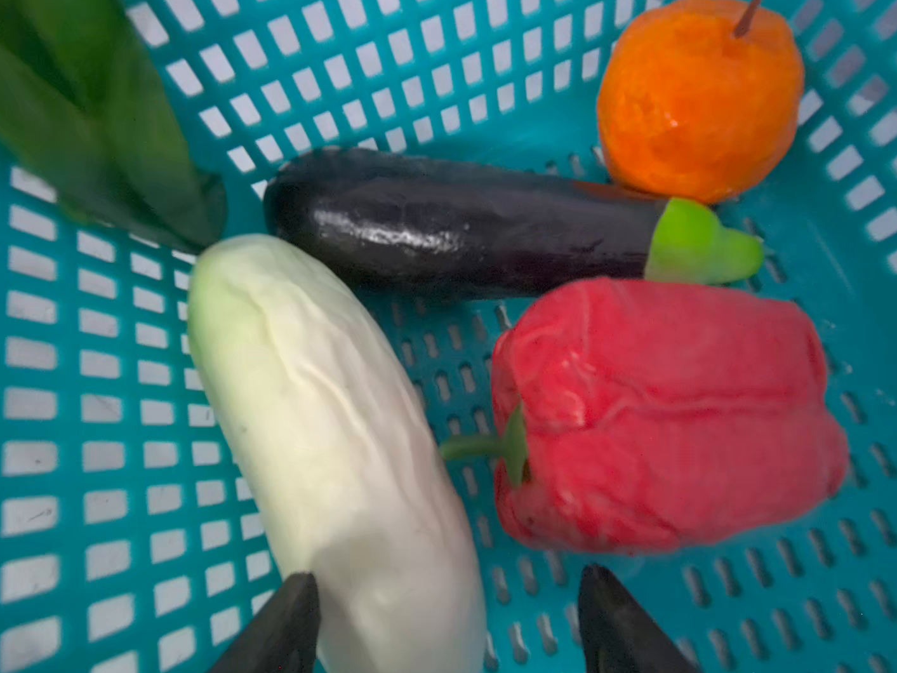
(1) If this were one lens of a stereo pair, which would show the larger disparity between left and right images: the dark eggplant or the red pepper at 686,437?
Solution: the red pepper
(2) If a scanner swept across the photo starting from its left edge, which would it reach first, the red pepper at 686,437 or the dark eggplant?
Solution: the dark eggplant
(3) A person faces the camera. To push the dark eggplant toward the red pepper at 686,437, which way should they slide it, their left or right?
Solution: left
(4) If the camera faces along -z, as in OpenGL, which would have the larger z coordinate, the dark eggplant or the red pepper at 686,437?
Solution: the red pepper
